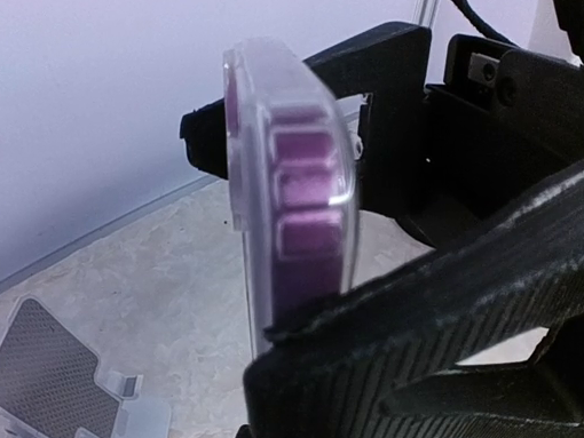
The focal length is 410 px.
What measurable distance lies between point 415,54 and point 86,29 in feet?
0.958

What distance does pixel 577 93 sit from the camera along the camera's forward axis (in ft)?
0.228

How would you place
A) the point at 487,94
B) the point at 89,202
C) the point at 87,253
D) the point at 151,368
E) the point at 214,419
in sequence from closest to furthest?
1. the point at 487,94
2. the point at 214,419
3. the point at 151,368
4. the point at 87,253
5. the point at 89,202

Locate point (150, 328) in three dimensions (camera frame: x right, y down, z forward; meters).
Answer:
(-0.112, 0.087, 0.300)

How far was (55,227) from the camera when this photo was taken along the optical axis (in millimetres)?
356

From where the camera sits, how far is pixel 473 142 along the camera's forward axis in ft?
0.352

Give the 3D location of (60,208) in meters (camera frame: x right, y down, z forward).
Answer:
(-0.226, -0.012, 0.352)

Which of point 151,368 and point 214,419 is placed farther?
point 151,368

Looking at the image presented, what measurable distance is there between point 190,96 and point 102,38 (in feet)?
0.414

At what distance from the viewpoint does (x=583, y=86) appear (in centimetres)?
6.8

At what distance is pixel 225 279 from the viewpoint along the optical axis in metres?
0.351

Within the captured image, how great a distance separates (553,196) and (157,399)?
0.919 ft

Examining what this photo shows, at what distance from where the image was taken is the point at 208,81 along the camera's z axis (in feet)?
1.372

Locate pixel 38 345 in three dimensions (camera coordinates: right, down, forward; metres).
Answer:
(-0.129, 0.063, 0.171)

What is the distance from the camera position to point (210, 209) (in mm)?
421

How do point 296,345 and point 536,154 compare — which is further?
point 536,154

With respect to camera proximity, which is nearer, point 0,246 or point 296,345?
point 296,345

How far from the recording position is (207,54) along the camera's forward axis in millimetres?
397

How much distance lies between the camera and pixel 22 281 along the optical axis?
0.312m

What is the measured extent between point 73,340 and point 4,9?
0.803ft

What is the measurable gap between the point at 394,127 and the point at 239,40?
356 millimetres

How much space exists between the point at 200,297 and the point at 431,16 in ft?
2.169

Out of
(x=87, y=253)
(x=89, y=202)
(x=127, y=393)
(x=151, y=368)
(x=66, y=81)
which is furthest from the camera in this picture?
(x=89, y=202)
